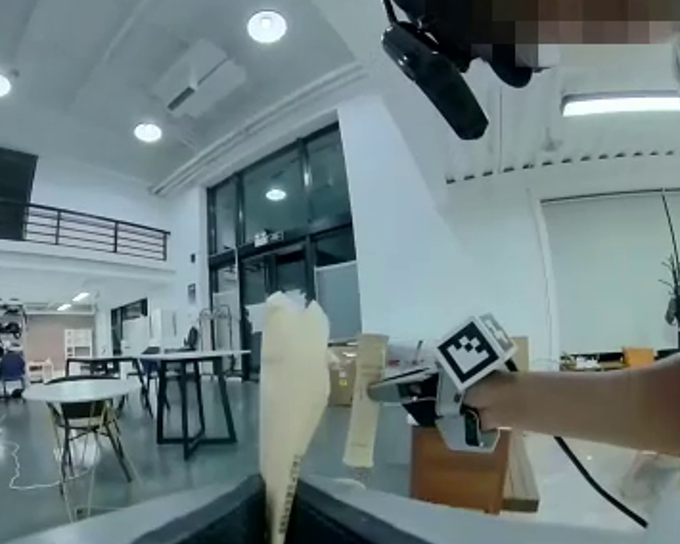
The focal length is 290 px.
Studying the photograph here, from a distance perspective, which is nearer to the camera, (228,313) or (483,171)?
(483,171)

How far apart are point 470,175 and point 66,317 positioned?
11128 mm

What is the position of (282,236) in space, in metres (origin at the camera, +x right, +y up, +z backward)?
(-1.038, 0.675, -5.366)

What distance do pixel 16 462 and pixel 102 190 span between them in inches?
245.67

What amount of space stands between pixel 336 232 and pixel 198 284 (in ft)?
10.787

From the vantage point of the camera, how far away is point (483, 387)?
0.335 m

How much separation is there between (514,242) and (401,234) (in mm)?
1444

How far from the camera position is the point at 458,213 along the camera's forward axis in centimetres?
389.6

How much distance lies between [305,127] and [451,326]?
13.667 ft

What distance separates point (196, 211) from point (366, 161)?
13.446 ft

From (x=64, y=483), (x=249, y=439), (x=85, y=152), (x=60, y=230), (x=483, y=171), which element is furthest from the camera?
(x=85, y=152)

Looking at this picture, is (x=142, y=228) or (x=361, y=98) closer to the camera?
(x=361, y=98)

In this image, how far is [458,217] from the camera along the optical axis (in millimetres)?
3892

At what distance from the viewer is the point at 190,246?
6.216 metres

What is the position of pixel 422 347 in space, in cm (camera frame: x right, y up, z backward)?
(99.5, -86.0, -339.9)

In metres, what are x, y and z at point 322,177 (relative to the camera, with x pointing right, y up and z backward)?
(-0.273, 1.732, -5.365)

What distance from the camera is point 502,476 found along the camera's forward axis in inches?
37.91

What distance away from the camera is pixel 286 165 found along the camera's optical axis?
5.777 m

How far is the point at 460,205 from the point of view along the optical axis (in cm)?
390.2

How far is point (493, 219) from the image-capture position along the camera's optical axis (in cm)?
370.8

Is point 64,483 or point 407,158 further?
point 407,158

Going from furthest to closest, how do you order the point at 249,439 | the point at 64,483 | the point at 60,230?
the point at 60,230 → the point at 249,439 → the point at 64,483

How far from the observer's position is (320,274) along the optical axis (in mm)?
5005
